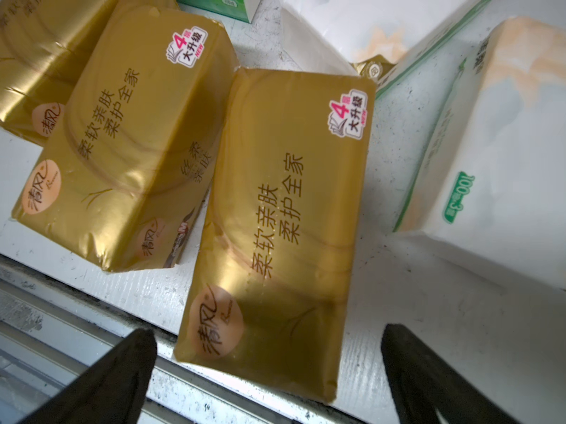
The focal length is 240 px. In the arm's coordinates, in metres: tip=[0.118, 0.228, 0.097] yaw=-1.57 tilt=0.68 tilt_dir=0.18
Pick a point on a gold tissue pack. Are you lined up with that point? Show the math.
Gold tissue pack: at (264, 318)
Spot straight below the gripper: (269, 332)
Offset right in the image ≈ -0.002 m
Offset up in the image ≈ 0.006 m
Image right, in the arm's axes = (cos(yaw), sin(yaw)) = (cos(-1.57), sin(-1.57)) = (0.001, -1.000)
Image up, in the arm's axes = (-sin(yaw), cos(yaw)) = (1.000, 0.001)
Move = offset right · image right + offset up · image up = -0.002 · (0.001, -1.000) + 0.006 · (1.000, 0.001) = (0.006, 0.002) m
Goal = tip + move = (0.118, 0.228) + (0.006, 0.002) = (0.124, 0.230) m
Distance to move = √(0.006² + 0.002²) = 0.006 m
Lined up (within 0.02 m)? 0.006 < 0.02, so yes
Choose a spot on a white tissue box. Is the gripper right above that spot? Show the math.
White tissue box: at (502, 205)
Spot straight below the gripper: (269, 332)
Offset right in the image ≈ 0.121 m
Offset up in the image ≈ 0.058 m
Image right, in the arm's axes = (cos(yaw), sin(yaw)) = (cos(-1.57), sin(-1.57)) = (0.001, -1.000)
Image up, in the arm's axes = (-sin(yaw), cos(yaw)) = (1.000, 0.001)
Move = offset right · image right + offset up · image up = 0.121 · (0.001, -1.000) + 0.058 · (1.000, 0.001) = (0.058, -0.121) m
Goal = tip + move = (0.118, 0.228) + (0.058, -0.121) = (0.176, 0.107) m
Distance to move = √(0.058² + (-0.121)²) = 0.134 m
Lined up (within 0.02 m)? 0.134 ≥ 0.02, so no
